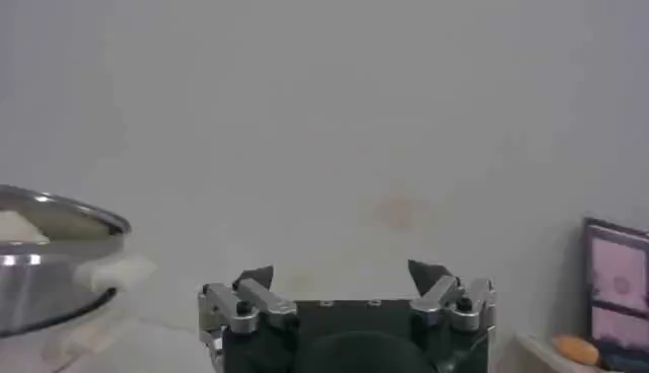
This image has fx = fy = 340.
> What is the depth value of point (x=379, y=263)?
Its depth is about 68 cm.
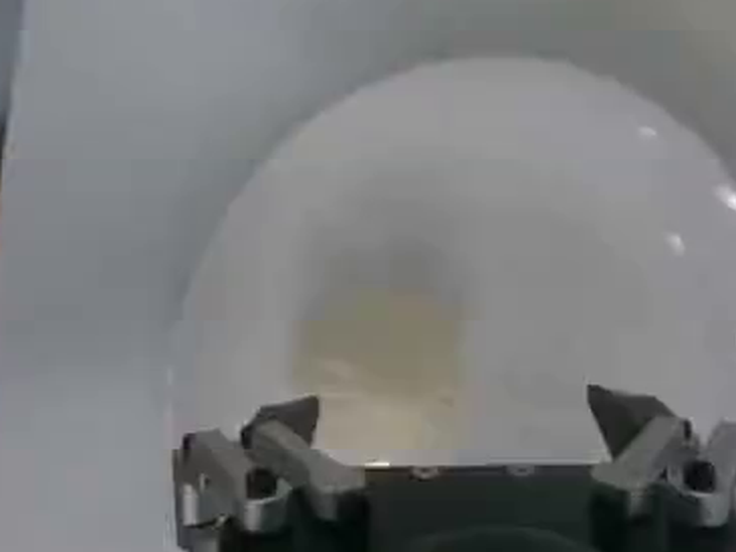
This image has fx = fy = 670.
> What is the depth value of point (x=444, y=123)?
Its depth is about 32 cm.
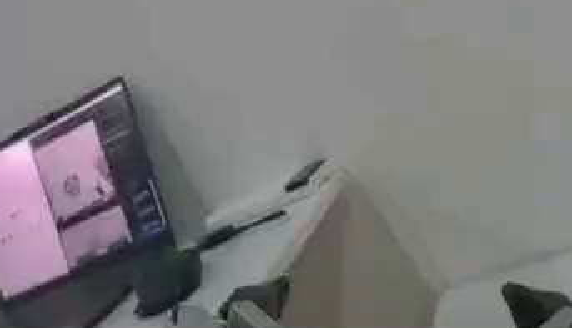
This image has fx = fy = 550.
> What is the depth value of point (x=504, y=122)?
Its depth is about 65 cm.
